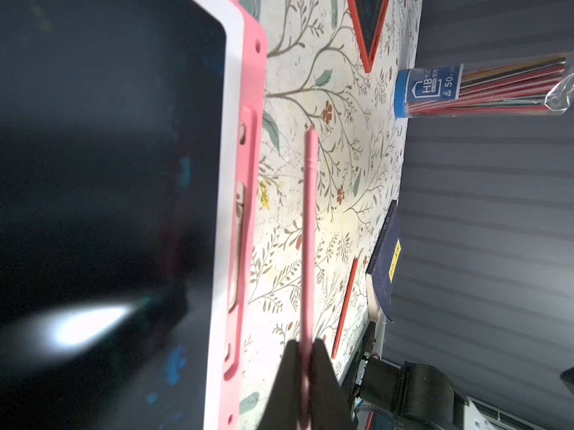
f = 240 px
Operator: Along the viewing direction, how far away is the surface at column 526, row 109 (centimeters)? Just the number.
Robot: 29.1
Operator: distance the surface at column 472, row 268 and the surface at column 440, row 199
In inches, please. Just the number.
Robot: 6.7
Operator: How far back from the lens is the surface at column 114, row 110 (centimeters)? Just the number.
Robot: 6.7
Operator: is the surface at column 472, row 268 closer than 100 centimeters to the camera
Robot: Yep.
